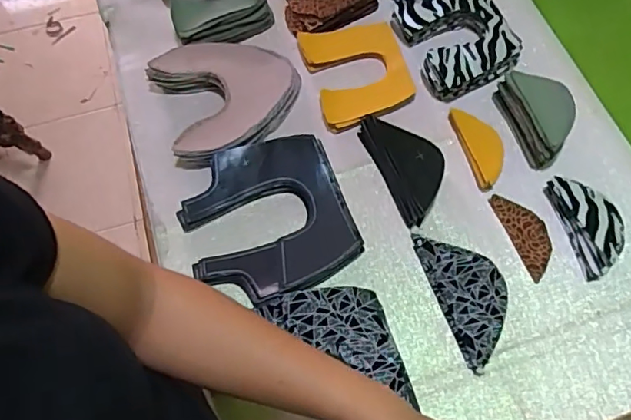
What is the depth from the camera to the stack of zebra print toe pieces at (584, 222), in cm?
60.6
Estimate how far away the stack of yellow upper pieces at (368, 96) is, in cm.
70.9
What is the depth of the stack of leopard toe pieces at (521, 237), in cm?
61.9
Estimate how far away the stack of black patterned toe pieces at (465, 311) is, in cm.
58.2
